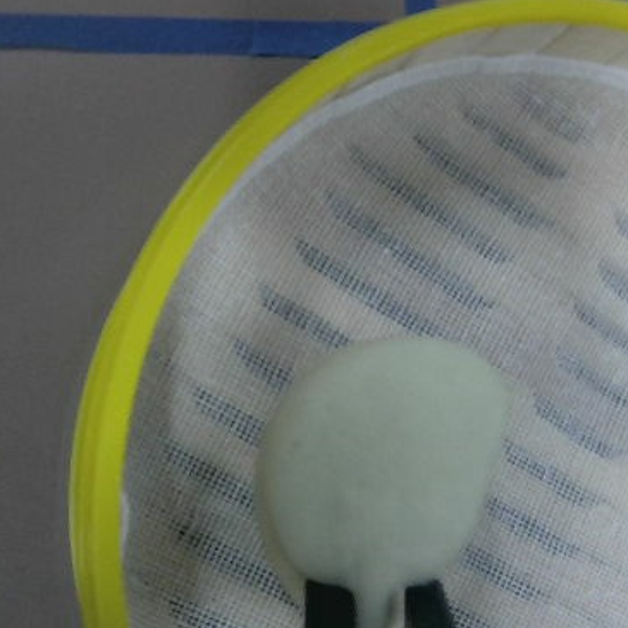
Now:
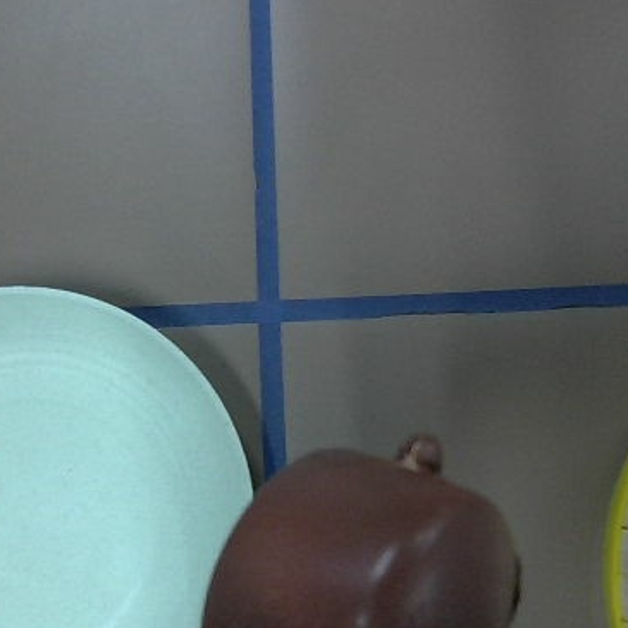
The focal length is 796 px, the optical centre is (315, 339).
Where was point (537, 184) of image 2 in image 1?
out of view
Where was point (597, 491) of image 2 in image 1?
[53, 369]
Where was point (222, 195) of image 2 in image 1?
out of view
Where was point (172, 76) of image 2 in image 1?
out of view
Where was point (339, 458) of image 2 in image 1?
moved
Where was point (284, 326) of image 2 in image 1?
out of view
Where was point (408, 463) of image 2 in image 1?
moved
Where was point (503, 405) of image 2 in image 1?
out of view
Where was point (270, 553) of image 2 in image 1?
moved
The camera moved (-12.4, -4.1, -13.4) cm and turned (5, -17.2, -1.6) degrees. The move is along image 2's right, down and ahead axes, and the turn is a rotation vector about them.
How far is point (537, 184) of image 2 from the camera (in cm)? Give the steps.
Match in image 1: out of view, so can't triangulate
Depth ~ 35.6 cm
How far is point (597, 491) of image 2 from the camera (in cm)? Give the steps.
Match in image 1: (53, 369)
Lens distortion: small
Corrected for the turn = (53, 369) rotated by (-5, 17.2, 1.6) degrees = (298, 432)
Shift in x = 298 - 597 = -299 px
Pixels from centre = 298 - 315 = -17 px
Depth = (focal length * move right - pixels from centre * move ahead) / shift = (796 * (-12.4) - (-17) * (-13.4)) / (-299) = (-9870.4 - 227.8) / (-299) = -10098.2 / (-299) = 33.8 cm
